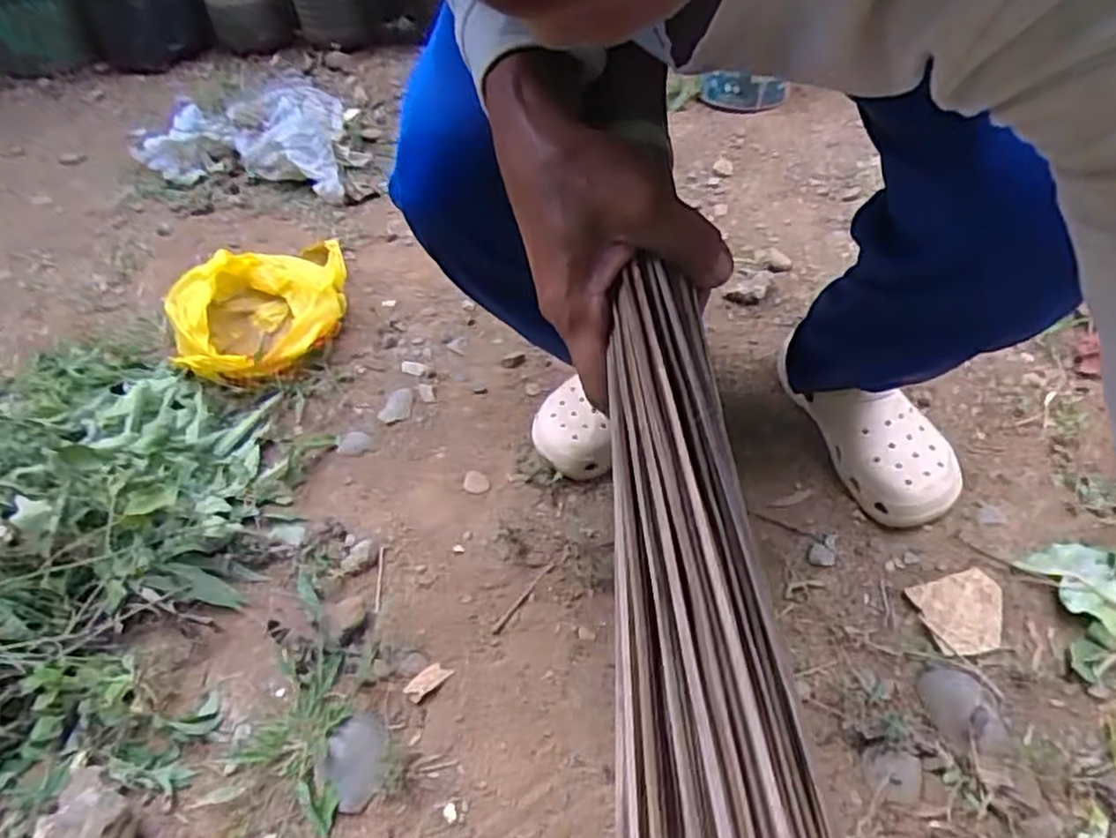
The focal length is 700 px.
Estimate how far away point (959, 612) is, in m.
0.568
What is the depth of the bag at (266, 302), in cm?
82.5
